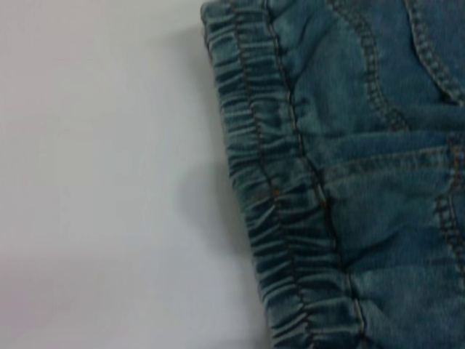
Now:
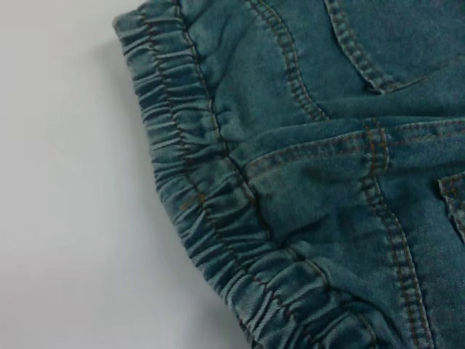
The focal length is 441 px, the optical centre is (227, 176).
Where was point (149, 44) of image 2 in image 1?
[234, 33]
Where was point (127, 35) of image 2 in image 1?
[215, 21]
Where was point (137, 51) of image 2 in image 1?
[222, 38]
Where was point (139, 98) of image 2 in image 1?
[218, 85]
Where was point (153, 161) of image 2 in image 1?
[228, 148]
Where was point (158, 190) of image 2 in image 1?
[230, 176]
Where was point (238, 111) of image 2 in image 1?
[316, 105]
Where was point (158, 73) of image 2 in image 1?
[239, 61]
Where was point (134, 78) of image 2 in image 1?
[216, 65]
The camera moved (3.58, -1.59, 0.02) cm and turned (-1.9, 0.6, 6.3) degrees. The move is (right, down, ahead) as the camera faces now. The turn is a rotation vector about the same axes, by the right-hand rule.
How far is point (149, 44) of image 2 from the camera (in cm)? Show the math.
Same point in image 1: (234, 33)
Lens distortion: small
Corrected for the turn = (234, 33) rotated by (1.9, -0.6, -6.3) degrees = (213, 17)
Shift in x = 213 − 149 = 64 px
Pixels from centre = 213 − 227 = -14 px
Depth = (focal length × move right − pixels from centre × move ahead) ÷ shift = (441 × 3.58 − (-14) × 0.02) ÷ 64 = (1578.78 − (-0.28)) ÷ 64 = 1579.06 ÷ 64 = 24.7 cm
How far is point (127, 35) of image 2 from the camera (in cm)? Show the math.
Same point in image 1: (215, 21)
Lens distortion: small
Corrected for the turn = (215, 21) rotated by (1.9, -0.6, -6.3) degrees = (192, 7)
Shift in x = 192 − 127 = 65 px
Pixels from centre = 192 − 227 = -35 px
Depth = (focal length × move right − pixels from centre × move ahead) ÷ shift = (441 × 3.58 − (-35) × 0.02) ÷ 65 = (1578.78 − (-0.7)) ÷ 65 = 1579.48 ÷ 65 = 24.3 cm
